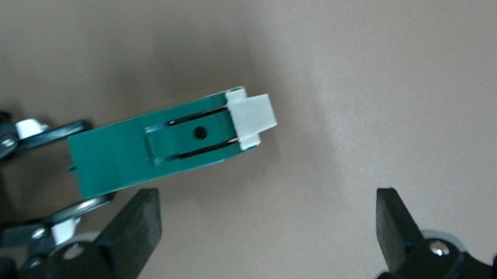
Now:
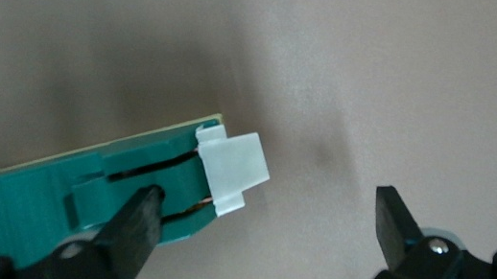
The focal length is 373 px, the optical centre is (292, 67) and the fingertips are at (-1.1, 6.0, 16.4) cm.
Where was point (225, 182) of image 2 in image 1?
[247, 126]
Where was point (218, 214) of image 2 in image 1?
[242, 148]
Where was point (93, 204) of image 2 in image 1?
[160, 143]
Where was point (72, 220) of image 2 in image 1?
[149, 153]
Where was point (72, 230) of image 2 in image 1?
[149, 160]
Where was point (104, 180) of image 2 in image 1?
[166, 127]
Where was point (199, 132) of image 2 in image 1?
[227, 94]
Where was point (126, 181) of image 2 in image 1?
[181, 125]
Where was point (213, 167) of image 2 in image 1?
[238, 116]
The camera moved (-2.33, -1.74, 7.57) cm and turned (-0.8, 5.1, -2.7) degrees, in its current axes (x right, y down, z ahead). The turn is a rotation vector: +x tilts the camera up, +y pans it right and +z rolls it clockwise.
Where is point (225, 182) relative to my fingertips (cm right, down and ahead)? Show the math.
In image 1: (247, 126)
Lens distortion: small
With the camera's turn undone = (247, 126) rotated by (0.8, -5.1, 2.7) degrees = (210, 119)
Parallax in y = 119 - 182 = -63 px
Pixels from centre = 119 - 67 = 52 px
Depth = (focal length · move down - pixels from centre · move ahead) / parallax = (373 · (-1.74) - 52 · 7.57) / (-63) = (-649.02 - 393.64) / (-63) = -1042.66 / (-63) = 16.6 cm
Right of the camera = (x - centre x) · depth / focal length = (225 - 292) · 16.6 / 373 = -3.0 cm
Down from the camera = (y - centre y) · depth / focal length = (182 - 67) · 16.6 / 373 = 5.1 cm
From the fingertips = (right, down, depth) - fingertips = (-3.0, 5.1, 16.6) - (-1.1, 6.0, 16.4) = (-1.9, -0.9, 0.2) cm
Between the fingers? yes
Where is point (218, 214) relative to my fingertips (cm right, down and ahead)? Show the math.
In image 1: (242, 148)
Lens distortion: small
With the camera's turn undone = (242, 148) rotated by (0.8, -5.1, 2.7) degrees = (204, 141)
Parallax in y = 141 - 214 = -73 px
Pixels from centre = 141 - 67 = 74 px
Depth = (focal length · move down - pixels from centre · move ahead) / parallax = (373 · (-1.74) - 74 · 7.57) / (-73) = (-649.02 - 560.18) / (-73) = -1209.2 / (-73) = 16.6 cm
Right of the camera = (x - centre x) · depth / focal length = (218 - 292) · 16.6 / 373 = -3.3 cm
Down from the camera = (y - centre y) · depth / focal length = (214 - 67) · 16.6 / 373 = 6.5 cm
From the fingertips = (right, down, depth) - fingertips = (-3.3, 6.5, 16.6) - (-1.1, 6.0, 16.4) = (-2.2, 0.5, 0.2) cm
Between the fingers? maybe
